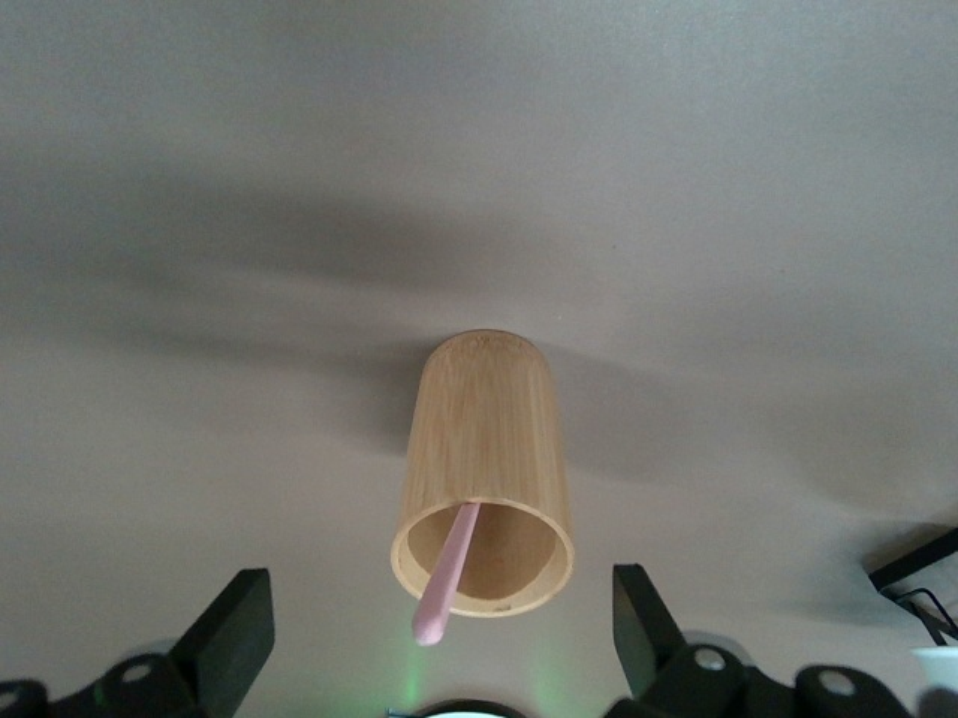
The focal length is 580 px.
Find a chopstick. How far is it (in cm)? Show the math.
Position in the image: (446, 576)
Edges: (422, 643), (471, 503)
Apparent size = √((471 − 422)² + (643 − 503)²) = 148 px
True size ≈ 5.7 cm
Depth = focal length × true size ÷ apparent size = 580 × 5.7 ÷ 148 = 22.3 cm
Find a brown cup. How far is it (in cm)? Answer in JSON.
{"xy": [482, 470], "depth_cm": 24.8}
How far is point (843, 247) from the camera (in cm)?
29.0
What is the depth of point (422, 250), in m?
0.30
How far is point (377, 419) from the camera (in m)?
0.37
